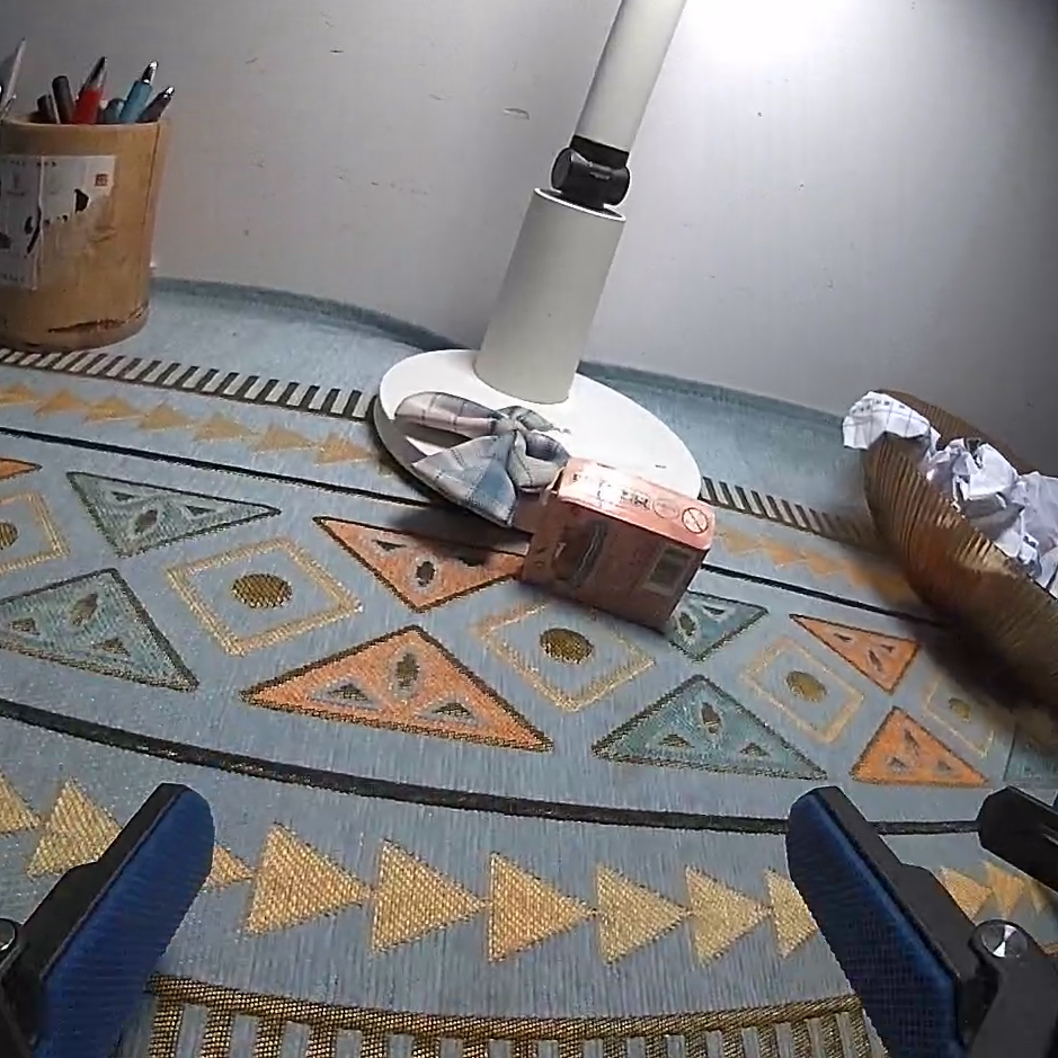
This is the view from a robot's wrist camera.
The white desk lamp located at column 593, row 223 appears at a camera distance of 0.276 metres.
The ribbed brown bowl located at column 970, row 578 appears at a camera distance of 0.255 metres.
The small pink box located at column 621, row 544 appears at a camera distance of 0.228 metres.
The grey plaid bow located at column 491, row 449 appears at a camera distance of 0.249 metres.
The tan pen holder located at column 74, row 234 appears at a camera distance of 0.255 metres.
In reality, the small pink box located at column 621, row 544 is 0.057 metres wide.
